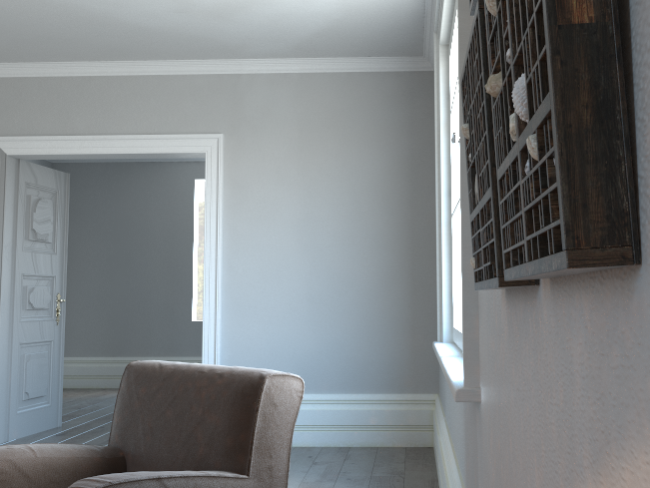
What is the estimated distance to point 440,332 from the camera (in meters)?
4.88

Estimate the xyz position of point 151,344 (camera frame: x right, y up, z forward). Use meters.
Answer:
(-2.01, -1.17, 10.50)

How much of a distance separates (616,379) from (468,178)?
0.93 metres

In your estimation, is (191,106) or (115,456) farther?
(191,106)

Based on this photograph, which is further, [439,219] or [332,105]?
[332,105]

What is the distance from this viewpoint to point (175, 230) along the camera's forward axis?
10556 mm

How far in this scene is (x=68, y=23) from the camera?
559 centimetres

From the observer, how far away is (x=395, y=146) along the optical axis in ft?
20.7

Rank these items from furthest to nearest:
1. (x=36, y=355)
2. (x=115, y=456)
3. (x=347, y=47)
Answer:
(x=36, y=355)
(x=347, y=47)
(x=115, y=456)

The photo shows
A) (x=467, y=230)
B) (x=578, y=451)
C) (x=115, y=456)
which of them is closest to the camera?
(x=578, y=451)

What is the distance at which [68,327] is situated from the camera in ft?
34.8

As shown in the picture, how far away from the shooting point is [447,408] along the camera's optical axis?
4.59 metres

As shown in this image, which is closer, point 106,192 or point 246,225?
point 246,225

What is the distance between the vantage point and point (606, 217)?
2.20ft

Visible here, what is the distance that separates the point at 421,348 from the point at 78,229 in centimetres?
580

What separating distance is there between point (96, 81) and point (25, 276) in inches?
62.2

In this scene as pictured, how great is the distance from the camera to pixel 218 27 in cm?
563

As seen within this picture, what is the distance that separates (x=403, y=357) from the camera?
6.21m

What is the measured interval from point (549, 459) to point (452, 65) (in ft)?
12.7

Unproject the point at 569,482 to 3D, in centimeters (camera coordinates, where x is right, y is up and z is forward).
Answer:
(28, -27, 100)

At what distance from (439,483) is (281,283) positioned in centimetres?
211

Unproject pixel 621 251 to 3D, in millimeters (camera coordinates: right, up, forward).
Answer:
(228, -6, 669)

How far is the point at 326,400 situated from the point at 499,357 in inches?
178
